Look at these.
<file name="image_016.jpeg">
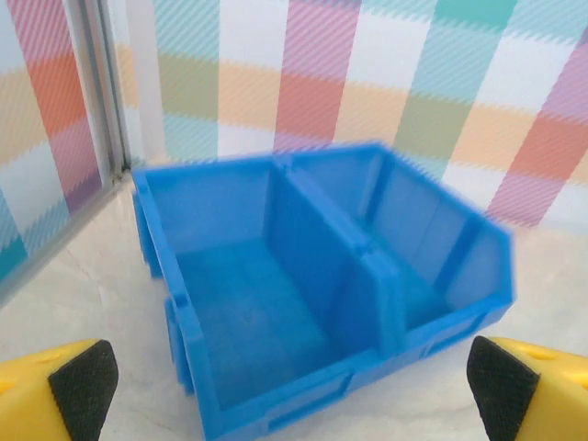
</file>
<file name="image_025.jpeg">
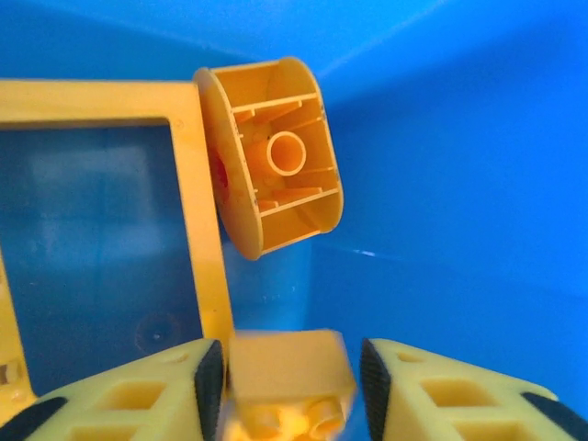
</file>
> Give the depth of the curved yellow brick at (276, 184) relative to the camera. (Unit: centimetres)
12.3 centimeters
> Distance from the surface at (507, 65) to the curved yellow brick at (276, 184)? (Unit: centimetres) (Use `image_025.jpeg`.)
7.2 centimeters
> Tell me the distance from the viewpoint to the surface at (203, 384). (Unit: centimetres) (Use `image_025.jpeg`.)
7.4 centimeters
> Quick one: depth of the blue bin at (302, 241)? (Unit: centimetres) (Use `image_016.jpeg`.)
36.1 centimeters
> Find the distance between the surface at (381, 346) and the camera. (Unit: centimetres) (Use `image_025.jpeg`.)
8.1 centimeters
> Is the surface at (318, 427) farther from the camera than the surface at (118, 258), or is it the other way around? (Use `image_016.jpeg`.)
The surface at (118, 258)
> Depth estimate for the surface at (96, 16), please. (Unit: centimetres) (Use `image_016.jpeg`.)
46.0 centimeters
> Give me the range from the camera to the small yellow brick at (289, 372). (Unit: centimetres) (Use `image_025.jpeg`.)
8.7 centimeters
